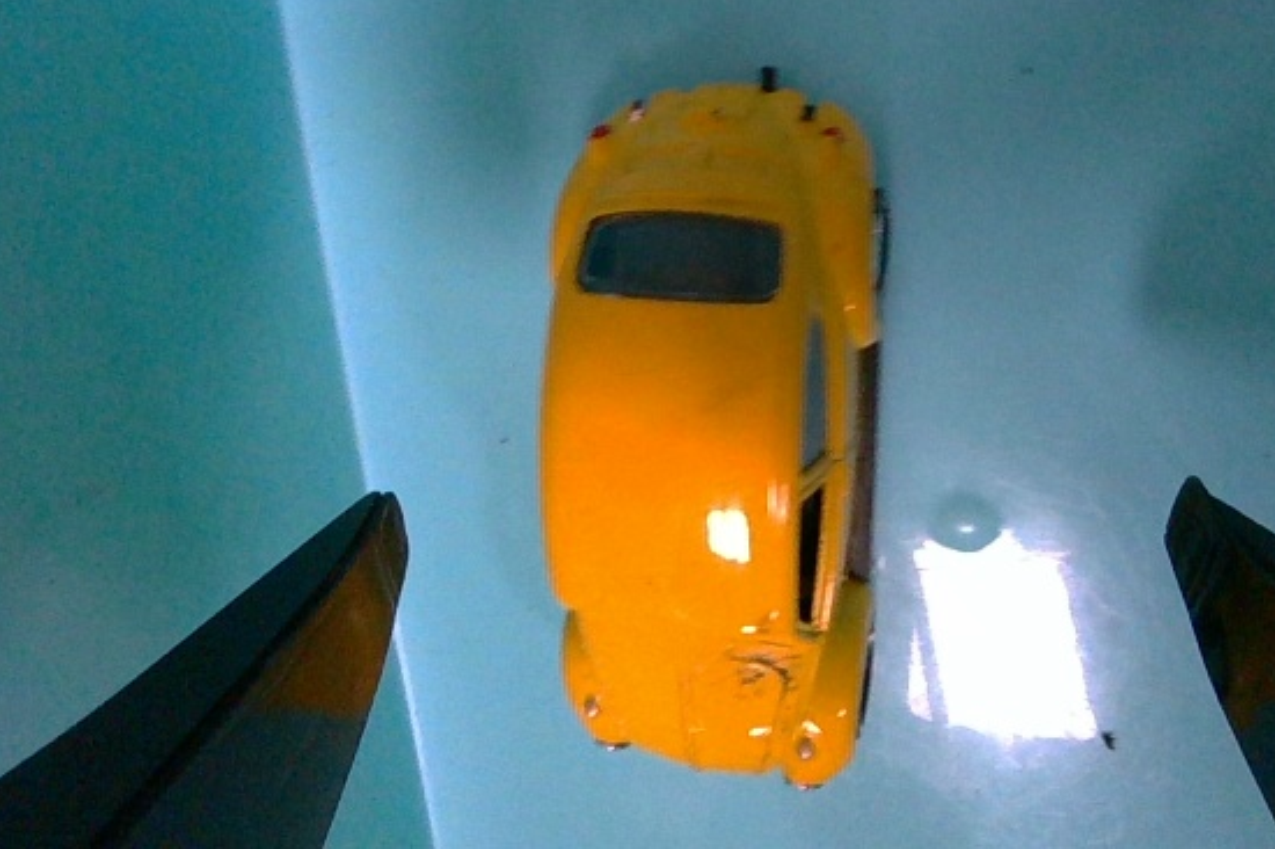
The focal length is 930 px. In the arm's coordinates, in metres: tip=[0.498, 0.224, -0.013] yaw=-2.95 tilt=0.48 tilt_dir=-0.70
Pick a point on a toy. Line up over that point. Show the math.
Toy: at (710, 418)
Going straight down, the gripper lands at: (769, 499)
Error right in the image ≈ -0.008 m
Error up in the image ≈ 0.008 m
Image right, in the arm's axes = (cos(yaw), sin(yaw)) = (cos(-2.95), sin(-2.95)) = (-0.982, -0.190)
Image up, in the arm's axes = (-sin(yaw), cos(yaw)) = (0.190, -0.982)
Move = error right * image right + error up * image up = -0.008 * (-0.982, -0.190) + 0.008 * (0.190, -0.982) = (0.009, -0.006) m
New position = tip + move = (0.498, 0.224) + (0.009, -0.006) = (0.507, 0.218) m
Distance to move = sqrt(0.009^2 + (-0.006)^2) = 0.011 m
Lined up already (within 0.02 m)? 0.011 < 0.02, so yes
